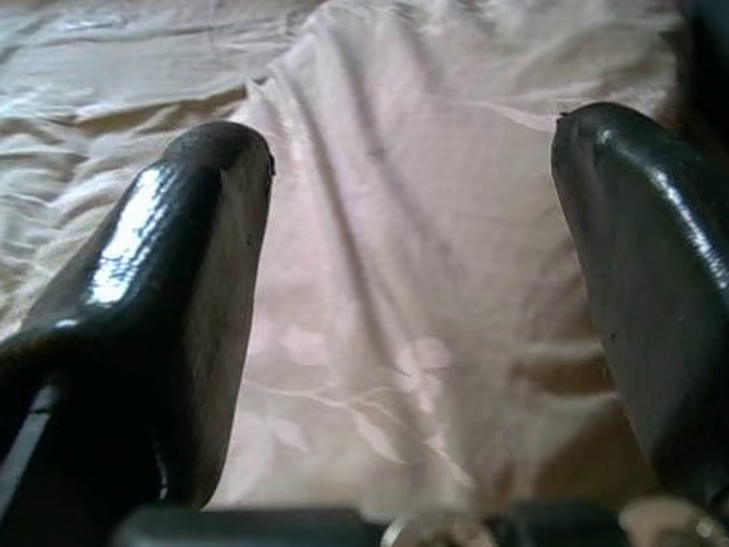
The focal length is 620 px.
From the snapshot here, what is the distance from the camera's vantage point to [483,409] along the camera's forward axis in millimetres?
256

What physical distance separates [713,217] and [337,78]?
471 mm

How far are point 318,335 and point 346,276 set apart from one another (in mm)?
41

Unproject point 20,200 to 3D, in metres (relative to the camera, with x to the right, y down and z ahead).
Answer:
(-0.351, -0.076, 0.644)

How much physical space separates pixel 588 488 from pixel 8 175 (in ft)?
2.186

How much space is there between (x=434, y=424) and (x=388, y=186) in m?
0.175

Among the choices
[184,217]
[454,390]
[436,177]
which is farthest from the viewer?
[436,177]

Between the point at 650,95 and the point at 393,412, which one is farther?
the point at 650,95

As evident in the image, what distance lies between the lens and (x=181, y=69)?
77.4 cm

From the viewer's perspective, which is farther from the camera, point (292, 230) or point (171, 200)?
point (292, 230)

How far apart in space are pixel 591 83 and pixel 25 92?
707mm

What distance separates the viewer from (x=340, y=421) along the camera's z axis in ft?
0.892

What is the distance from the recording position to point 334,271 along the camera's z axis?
0.341m

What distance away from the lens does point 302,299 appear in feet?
1.093

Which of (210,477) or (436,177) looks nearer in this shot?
(210,477)

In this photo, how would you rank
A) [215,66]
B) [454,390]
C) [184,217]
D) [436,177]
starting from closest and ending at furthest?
1. [184,217]
2. [454,390]
3. [436,177]
4. [215,66]

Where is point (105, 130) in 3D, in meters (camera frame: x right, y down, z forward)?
(-0.296, -0.166, 0.712)

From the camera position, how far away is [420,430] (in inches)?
10.11

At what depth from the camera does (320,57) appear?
53.5 centimetres

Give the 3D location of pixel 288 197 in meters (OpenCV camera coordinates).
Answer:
(-0.050, -0.052, 0.412)

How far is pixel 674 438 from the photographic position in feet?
0.218

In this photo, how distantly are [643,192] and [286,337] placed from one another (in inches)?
10.28

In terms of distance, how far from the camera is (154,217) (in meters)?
0.066
